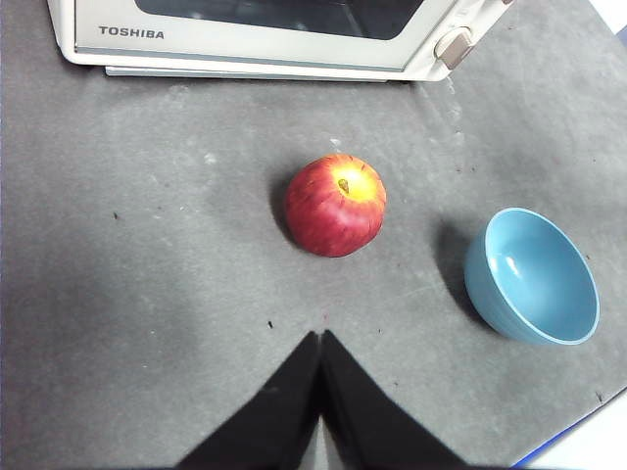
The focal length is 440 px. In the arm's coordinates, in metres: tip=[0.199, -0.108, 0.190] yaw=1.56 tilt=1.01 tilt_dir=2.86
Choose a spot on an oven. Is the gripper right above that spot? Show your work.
Oven: pixel (265, 43)
Spot straight below the gripper: (205, 446)
Offset right in the picture ≈ -0.007 m (measured in the arm's xy plane; from this camera angle, the point appears right of the landing spot)
Offset up in the picture ≈ 0.280 m
Picture right, in the arm's axes = (cos(yaw), sin(yaw)) = (cos(1.56), sin(1.56)) = (0.011, 1.000)
Picture up, in the arm's axes = (-sin(yaw), cos(yaw)) = (-1.000, 0.011)
Move = offset right × picture right + offset up × picture up = -0.007 × (0.011, 1.000) + 0.280 × (-1.000, 0.011) = (-0.280, -0.004) m
New position = tip + move = (0.199, -0.108) + (-0.280, -0.004) = (-0.081, -0.112) m
Distance to move = √((-0.280)² + (-0.004)²) = 0.280 m
Lined up (within 0.02 m)? 0.280 ≥ 0.02, so no
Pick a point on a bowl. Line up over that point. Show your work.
Bowl: pixel (532, 275)
Spot straight below the gripper: (205, 446)
Offset right in the picture ≈ 0.282 m
Offset up in the picture ≈ 0.163 m
Picture right, in the arm's axes = (cos(yaw), sin(yaw)) = (cos(1.56), sin(1.56)) = (0.011, 1.000)
Picture up, in the arm's axes = (-sin(yaw), cos(yaw)) = (-1.000, 0.011)
Move = offset right × picture right + offset up × picture up = 0.282 × (0.011, 1.000) + 0.163 × (-1.000, 0.011) = (-0.160, 0.284) m
New position = tip + move = (0.199, -0.108) + (-0.160, 0.284) = (0.039, 0.176) m
Distance to move = √((-0.160)² + 0.284²) = 0.326 m
Lined up before the move (within 0.02 m)? 0.326 ≥ 0.02, so no
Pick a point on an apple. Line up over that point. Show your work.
Apple: pixel (336, 206)
Spot straight below the gripper: (205, 446)
Offset right in the picture ≈ 0.054 m
Offset up in the picture ≈ 0.141 m
Picture right, in the arm's axes = (cos(yaw), sin(yaw)) = (cos(1.56), sin(1.56)) = (0.011, 1.000)
Picture up, in the arm's axes = (-sin(yaw), cos(yaw)) = (-1.000, 0.011)
Move = offset right × picture right + offset up × picture up = 0.054 × (0.011, 1.000) + 0.141 × (-1.000, 0.011) = (-0.140, 0.056) m
New position = tip + move = (0.199, -0.108) + (-0.140, 0.056) = (0.059, -0.052) m
Distance to move = √((-0.140)² + 0.056²) = 0.151 m
Lined up before the move (within 0.02 m)? 0.151 ≥ 0.02, so no
